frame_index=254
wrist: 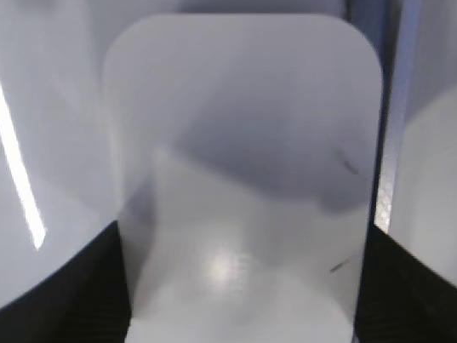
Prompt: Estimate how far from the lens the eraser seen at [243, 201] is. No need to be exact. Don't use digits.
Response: Ten centimetres

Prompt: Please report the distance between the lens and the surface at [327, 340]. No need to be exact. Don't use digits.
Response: Eleven centimetres

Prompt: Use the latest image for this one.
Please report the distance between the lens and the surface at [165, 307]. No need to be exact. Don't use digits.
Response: Eleven centimetres

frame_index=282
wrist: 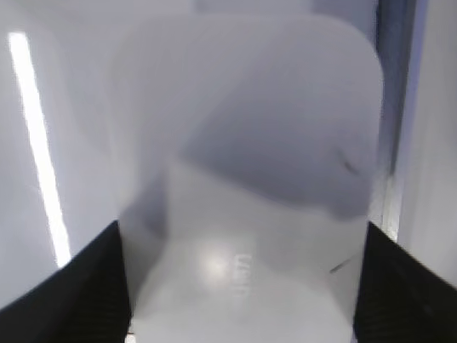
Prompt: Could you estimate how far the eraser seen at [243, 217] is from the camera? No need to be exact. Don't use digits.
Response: Ten centimetres

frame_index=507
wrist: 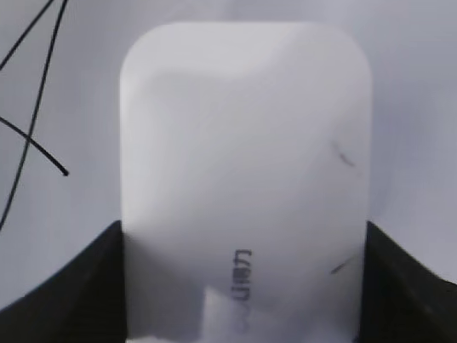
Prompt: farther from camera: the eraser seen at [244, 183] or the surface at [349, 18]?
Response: The surface at [349, 18]

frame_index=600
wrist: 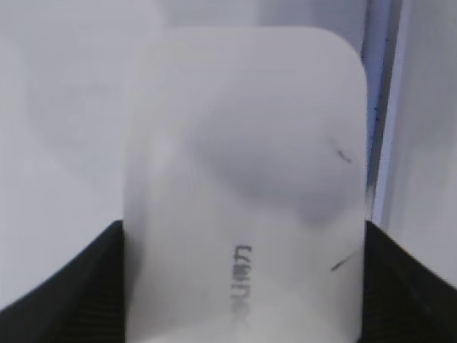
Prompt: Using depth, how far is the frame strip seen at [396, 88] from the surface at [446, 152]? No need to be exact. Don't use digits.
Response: Four centimetres

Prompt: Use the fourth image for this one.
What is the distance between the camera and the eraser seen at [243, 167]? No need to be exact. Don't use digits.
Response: Ten centimetres

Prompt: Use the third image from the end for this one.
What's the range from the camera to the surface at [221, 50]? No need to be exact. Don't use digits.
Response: Nine centimetres

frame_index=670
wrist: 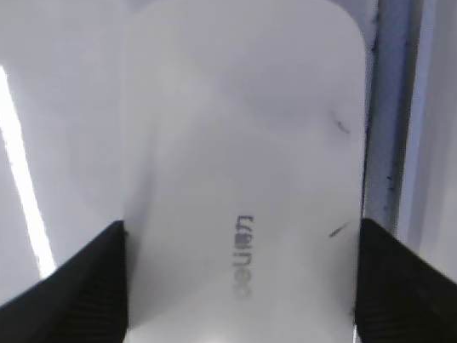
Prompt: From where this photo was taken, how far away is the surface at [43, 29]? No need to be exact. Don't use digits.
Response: Fifteen centimetres

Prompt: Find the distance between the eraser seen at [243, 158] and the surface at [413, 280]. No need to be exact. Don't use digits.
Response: Five centimetres

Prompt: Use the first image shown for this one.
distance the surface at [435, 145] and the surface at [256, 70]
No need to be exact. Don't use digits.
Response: Eight centimetres

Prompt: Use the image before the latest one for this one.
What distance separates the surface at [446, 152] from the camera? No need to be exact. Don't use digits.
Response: Twenty centimetres

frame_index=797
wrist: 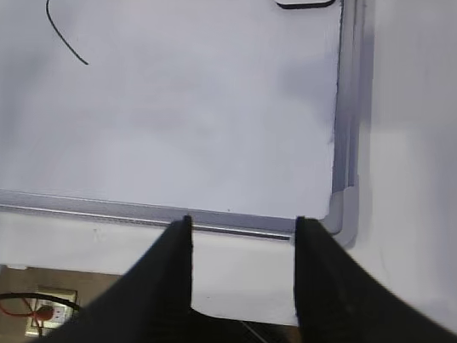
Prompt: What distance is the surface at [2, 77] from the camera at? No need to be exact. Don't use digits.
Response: Forty-two centimetres

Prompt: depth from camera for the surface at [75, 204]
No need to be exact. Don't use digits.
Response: Thirty-seven centimetres

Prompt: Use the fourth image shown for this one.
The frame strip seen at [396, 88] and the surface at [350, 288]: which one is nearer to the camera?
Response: The surface at [350, 288]

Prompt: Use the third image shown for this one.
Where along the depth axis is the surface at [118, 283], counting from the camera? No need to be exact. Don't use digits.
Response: Ten centimetres

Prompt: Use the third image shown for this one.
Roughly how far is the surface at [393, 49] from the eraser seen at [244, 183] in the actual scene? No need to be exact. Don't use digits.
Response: Thirteen centimetres

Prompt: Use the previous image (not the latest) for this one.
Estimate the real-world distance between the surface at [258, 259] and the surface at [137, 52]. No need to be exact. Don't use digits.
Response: Six centimetres

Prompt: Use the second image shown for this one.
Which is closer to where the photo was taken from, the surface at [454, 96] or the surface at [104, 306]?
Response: The surface at [104, 306]

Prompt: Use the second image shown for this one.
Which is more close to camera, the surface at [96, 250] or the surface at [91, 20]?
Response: The surface at [96, 250]

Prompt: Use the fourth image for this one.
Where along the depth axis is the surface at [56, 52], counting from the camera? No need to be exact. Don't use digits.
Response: Seventeen centimetres

